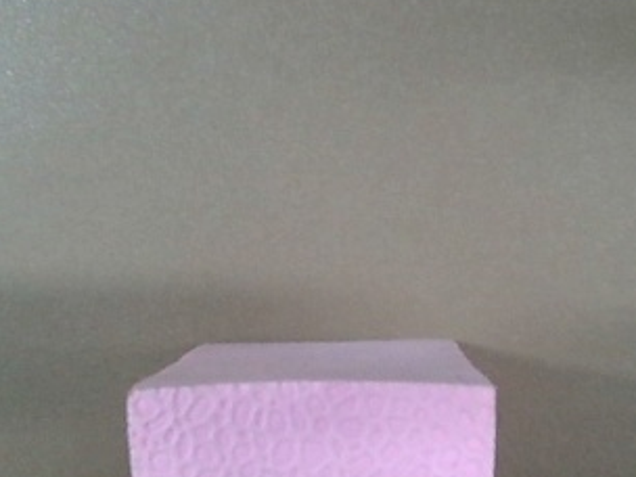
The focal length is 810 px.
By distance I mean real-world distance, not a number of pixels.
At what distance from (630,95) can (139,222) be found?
0.116 metres

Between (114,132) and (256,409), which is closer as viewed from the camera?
(256,409)

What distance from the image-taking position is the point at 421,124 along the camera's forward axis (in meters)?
0.184

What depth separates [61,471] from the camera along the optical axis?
199 mm

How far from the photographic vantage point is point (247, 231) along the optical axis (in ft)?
0.624

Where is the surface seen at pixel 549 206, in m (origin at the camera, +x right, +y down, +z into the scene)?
(0.053, -0.007, 0.182)

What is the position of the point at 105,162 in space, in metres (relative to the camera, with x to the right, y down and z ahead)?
(-0.049, -0.017, 0.193)

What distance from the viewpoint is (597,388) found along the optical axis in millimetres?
184

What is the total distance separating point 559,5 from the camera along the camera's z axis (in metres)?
0.179

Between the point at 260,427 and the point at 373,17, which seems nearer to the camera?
the point at 260,427

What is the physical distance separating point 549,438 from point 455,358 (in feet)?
0.139

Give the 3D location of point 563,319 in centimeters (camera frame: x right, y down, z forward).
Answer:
(5.7, 1.9, 18.4)

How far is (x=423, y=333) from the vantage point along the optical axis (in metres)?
0.187

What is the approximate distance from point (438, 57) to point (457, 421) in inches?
3.57

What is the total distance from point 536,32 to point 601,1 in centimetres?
1.6

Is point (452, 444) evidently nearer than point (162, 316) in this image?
Yes

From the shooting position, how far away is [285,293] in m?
0.190

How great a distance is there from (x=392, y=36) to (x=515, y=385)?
0.085m

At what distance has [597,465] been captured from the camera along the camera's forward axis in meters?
0.185

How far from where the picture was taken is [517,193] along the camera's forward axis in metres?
0.183
